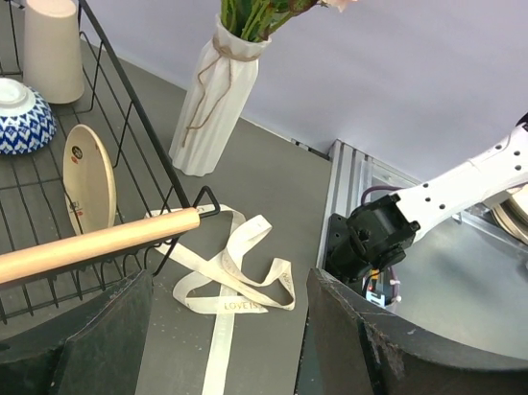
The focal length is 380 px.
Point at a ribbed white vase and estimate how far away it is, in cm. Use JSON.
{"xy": [228, 64], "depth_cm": 45.4}
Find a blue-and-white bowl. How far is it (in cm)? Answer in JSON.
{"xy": [8, 120], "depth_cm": 47.5}
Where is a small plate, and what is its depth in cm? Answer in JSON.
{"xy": [87, 167], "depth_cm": 46.5}
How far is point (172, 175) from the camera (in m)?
0.41
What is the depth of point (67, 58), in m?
0.52
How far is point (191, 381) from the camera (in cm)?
44.4
